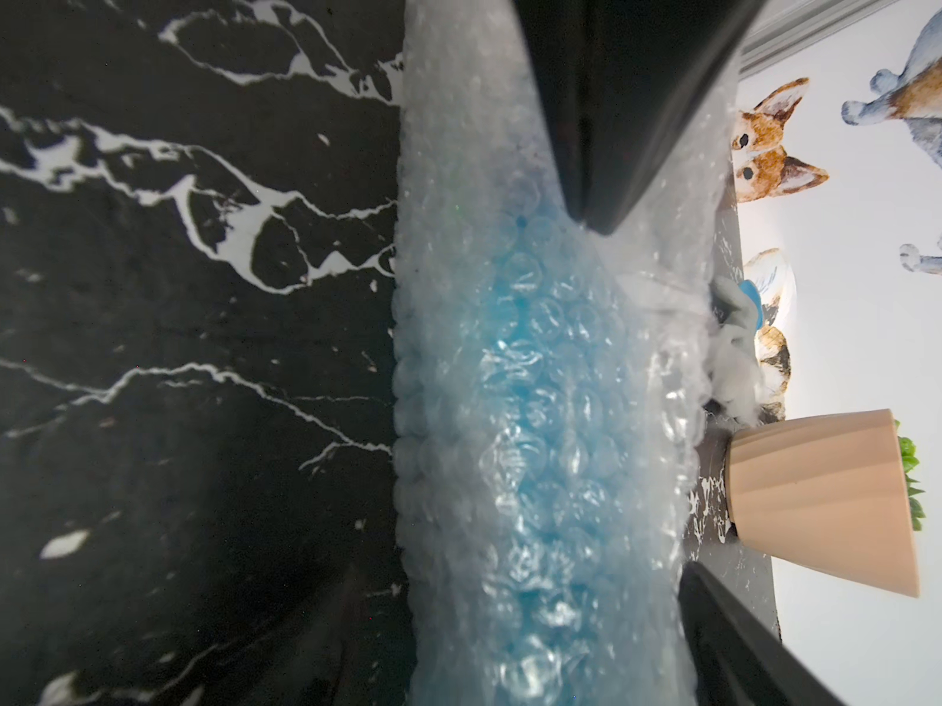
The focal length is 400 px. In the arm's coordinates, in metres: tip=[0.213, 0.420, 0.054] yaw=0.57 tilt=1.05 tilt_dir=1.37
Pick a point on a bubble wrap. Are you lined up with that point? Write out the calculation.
Bubble wrap: at (551, 386)
Going straight down, the gripper lands at: (430, 557)
Error right in the picture ~ -0.009 m (measured parallel to the ground, though from here the point appears right of the landing spot)
Error up in the picture ~ 0.042 m
Picture right, in the arm's axes = (cos(yaw), sin(yaw)) = (cos(0.57), sin(0.57)) = (0.842, 0.540)
Picture up, in the arm's axes = (-sin(yaw), cos(yaw)) = (-0.540, 0.842)
Move = error right * picture right + error up * picture up = -0.009 * (0.842, 0.540) + 0.042 * (-0.540, 0.842) = (-0.030, 0.031) m
Target = tip + move = (0.213, 0.420) + (-0.030, 0.031) = (0.183, 0.451) m
Distance to move = sqrt((-0.030)**2 + 0.031**2) = 0.043 m
Lined up (within 0.02 m)? 0.043 >= 0.02, so no
